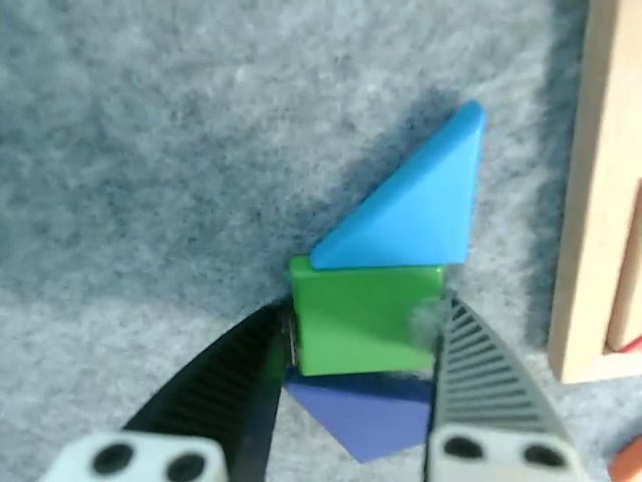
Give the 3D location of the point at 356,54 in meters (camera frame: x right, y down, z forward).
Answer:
(0.007, -0.034, 0.083)

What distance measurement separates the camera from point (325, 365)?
11.9cm

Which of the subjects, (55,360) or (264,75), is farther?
(55,360)

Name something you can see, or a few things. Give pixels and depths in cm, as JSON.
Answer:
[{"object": "dark blue triangle", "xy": [366, 416], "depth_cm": 13.1}, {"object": "light blue triangle", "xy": [411, 206], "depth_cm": 9.2}, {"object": "green square", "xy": [366, 316], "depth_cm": 10.9}]

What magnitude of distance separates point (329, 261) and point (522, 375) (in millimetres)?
45

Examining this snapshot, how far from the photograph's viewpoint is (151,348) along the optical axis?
0.418 ft

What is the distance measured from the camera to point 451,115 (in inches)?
3.51

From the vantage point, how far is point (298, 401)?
127 mm

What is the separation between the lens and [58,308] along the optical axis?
0.119 meters

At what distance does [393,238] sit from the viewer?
9.7 centimetres

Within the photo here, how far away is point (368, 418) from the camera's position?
131mm

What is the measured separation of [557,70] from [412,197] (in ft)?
0.114

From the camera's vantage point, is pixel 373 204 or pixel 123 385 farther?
pixel 123 385

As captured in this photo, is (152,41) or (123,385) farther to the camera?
(123,385)

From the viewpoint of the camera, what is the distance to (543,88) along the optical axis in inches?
3.40

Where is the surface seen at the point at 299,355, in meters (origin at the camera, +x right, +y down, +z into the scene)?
(-0.006, 0.031, 0.120)

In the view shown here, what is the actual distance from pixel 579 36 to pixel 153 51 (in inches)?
3.01

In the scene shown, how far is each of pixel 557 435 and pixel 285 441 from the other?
99 millimetres
